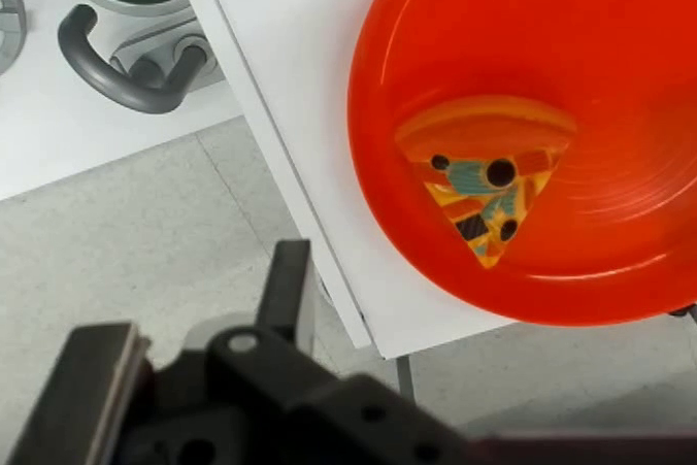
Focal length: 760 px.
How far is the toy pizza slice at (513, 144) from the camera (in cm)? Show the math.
Actual span ≈ 5.6 cm
Edge pixels: (437, 203), (558, 110)
Apparent span = sqrt((558 - 437)^2 + (203 - 110)^2) = 153 px
Distance from the camera = focal length * actual span / apparent span = 760 * 5.6 / 153 = 27.8 cm
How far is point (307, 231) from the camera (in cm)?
31.4
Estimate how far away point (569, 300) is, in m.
0.30
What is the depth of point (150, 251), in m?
1.32
